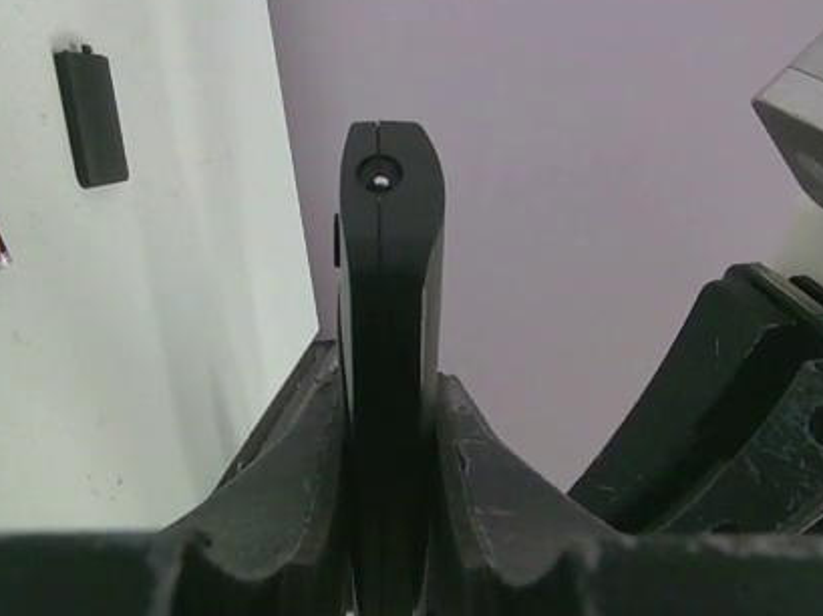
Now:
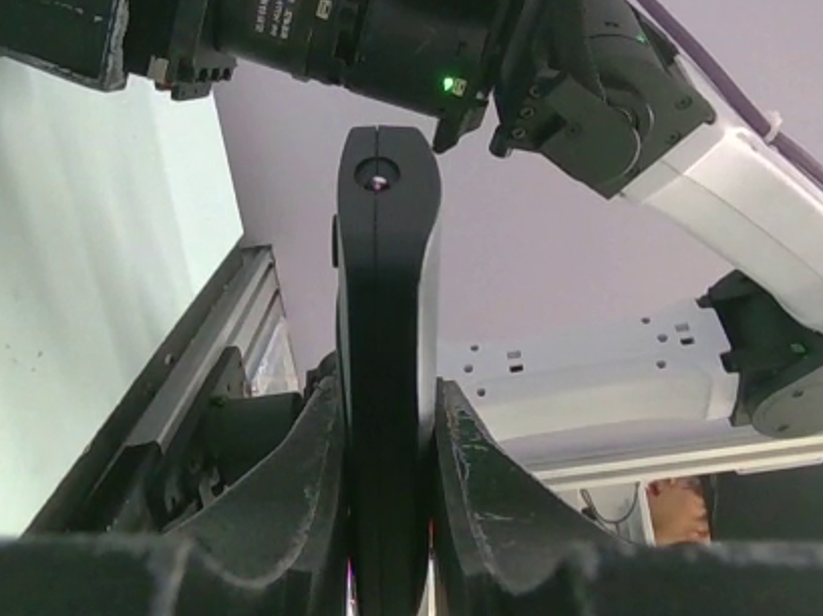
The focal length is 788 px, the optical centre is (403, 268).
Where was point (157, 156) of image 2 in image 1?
[242, 261]
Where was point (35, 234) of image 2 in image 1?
[122, 357]
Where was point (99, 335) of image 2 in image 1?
[176, 454]
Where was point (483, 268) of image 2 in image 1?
[560, 375]
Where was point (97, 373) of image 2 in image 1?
[172, 495]
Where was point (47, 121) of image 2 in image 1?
[141, 240]
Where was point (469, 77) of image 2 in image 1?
moved
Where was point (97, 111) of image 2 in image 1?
[189, 224]
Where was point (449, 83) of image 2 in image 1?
moved
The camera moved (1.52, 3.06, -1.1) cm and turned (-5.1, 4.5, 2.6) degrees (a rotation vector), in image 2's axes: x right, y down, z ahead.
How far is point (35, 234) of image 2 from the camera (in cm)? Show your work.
Same point in image 1: (122, 357)
Lens distortion: small
Without the rotation = (122, 357) rotated by (5.1, -4.5, -2.6) degrees = (55, 303)
Disparity in y = 303 - 234 = 69 px
Pixels from centre = 303 - 268 = 35 px
Depth = (focal length × move down - pixels from centre × move ahead) / disparity = (788 × 3.06 - 35 × (-1.1)) / 69 = (2411.28 - (-38.5)) / 69 = 2449.78 / 69 = 35.5 cm
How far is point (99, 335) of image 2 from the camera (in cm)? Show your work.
Same point in image 1: (176, 454)
Lens distortion: small
Without the rotation = (176, 454) rotated by (5.1, -4.5, -2.6) degrees = (119, 397)
Disparity in y = 397 - 335 = 62 px
Pixels from centre = 397 - 268 = 129 px
Depth = (focal length × move down - pixels from centre × move ahead) / disparity = (788 × 3.06 - 129 × (-1.1)) / 62 = (2411.28 - (-141.9)) / 62 = 2553.18 / 62 = 41.2 cm
